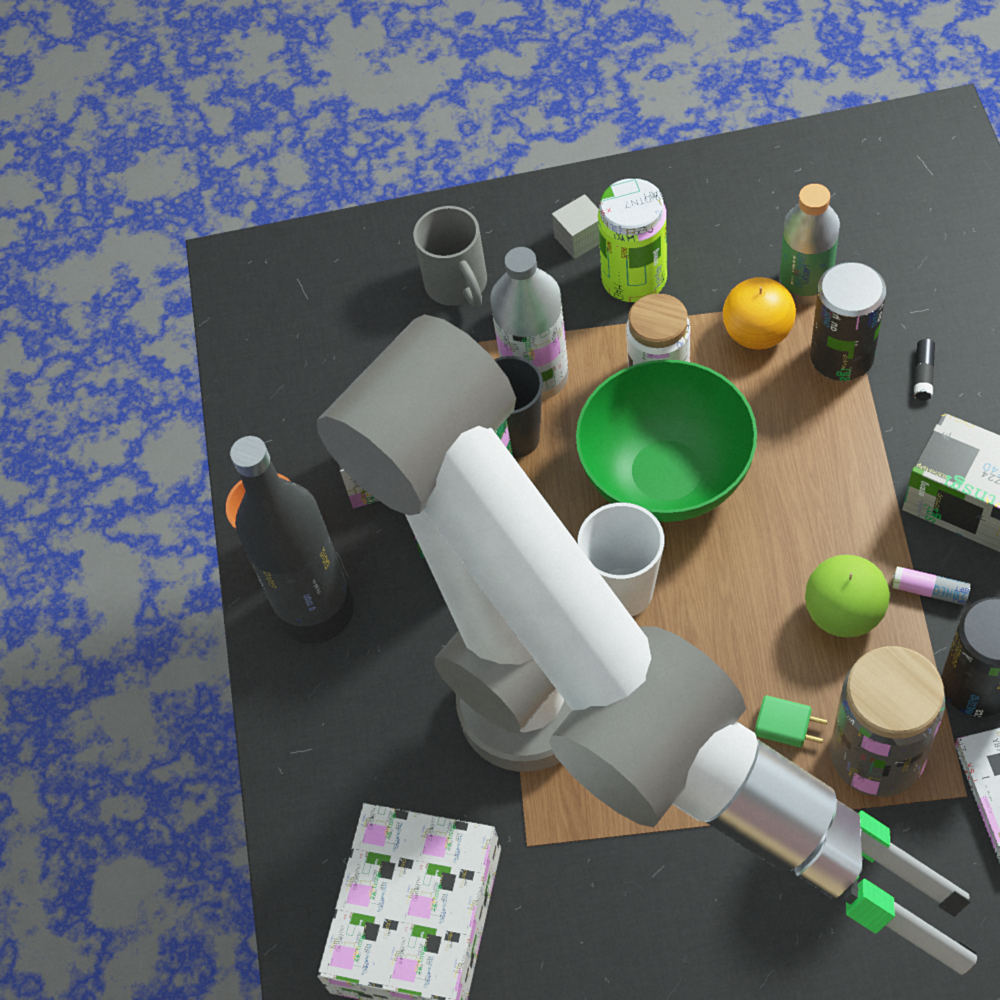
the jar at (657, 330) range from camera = 5.5 feet.
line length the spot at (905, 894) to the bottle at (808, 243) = 2.1 feet.
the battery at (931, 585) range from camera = 5.2 feet.
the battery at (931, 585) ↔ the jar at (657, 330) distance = 1.2 feet.
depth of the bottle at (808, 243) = 5.6 feet.
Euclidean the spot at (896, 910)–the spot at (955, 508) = 1.7 feet.
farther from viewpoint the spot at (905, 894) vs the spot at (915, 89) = The spot at (915, 89).
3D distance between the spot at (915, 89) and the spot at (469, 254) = 4.6 feet.
